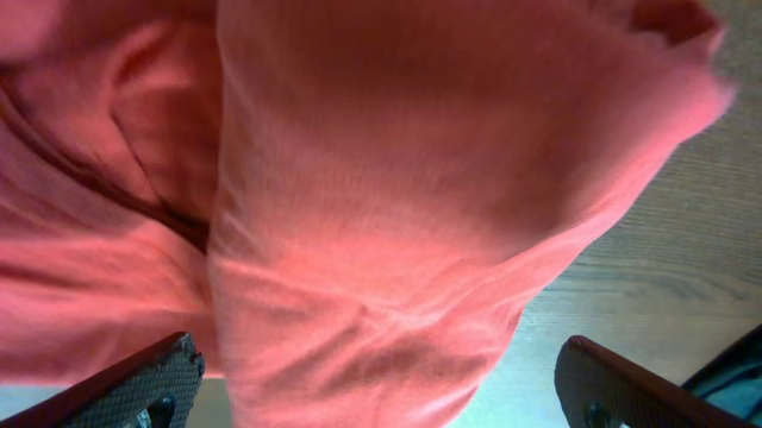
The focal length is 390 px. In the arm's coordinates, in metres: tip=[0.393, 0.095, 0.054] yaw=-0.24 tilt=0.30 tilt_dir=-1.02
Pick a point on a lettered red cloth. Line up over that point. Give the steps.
Lettered red cloth: pixel (313, 176)
Spot straight below the gripper: (356, 269)
Offset right in the picture ≈ -0.010 m
Offset up in the picture ≈ 0.033 m
Picture right, in the arm's axes = (cos(yaw), sin(yaw)) = (cos(-0.24), sin(-0.24)) = (0.971, -0.238)
Picture up, in the arm's axes = (-sin(yaw), cos(yaw)) = (0.238, 0.971)
Move = offset right × picture right + offset up × picture up = -0.010 × (0.971, -0.238) + 0.033 × (0.238, 0.971) = (-0.002, 0.034) m
Target = tip + move = (0.393, 0.095) + (-0.002, 0.034) = (0.391, 0.129) m
Length of the move = √((-0.002)² + 0.034²) = 0.034 m
Lined up already (within 0.02 m)? 0.034 ≥ 0.02, so no
